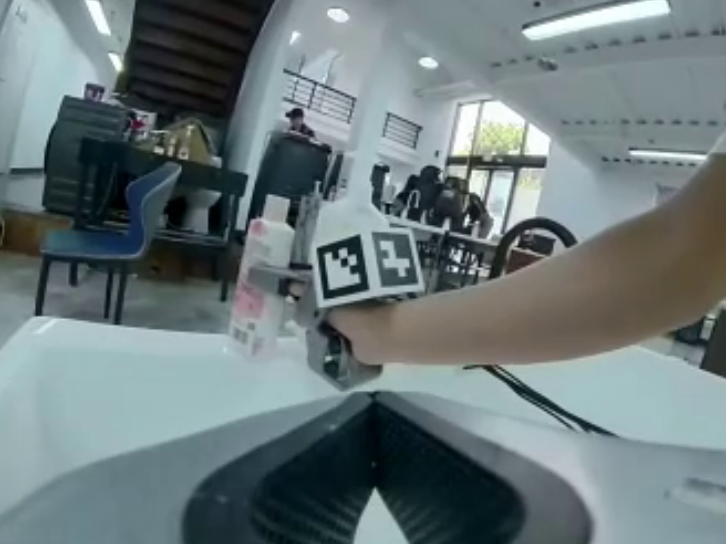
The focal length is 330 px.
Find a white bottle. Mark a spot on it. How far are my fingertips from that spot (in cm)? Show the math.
Where the fingertips would meet: at (382, 386), depth: about 11.0 cm
White bottle: at (257, 310), depth: about 40.7 cm
Forward = object depth - fingertip depth = 40.7 - 11.0 = 29.7 cm
Right of the fingertips: about -13.7 cm
Down from the fingertips: about 4.5 cm
Distance = sqrt(forward^2 + right^2 + down^2) = sqrt(29.7^2 + (-13.7)^2 + 4.5^2) = 33.0 cm
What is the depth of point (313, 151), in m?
3.007
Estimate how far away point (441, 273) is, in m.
4.076
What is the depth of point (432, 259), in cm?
401.2
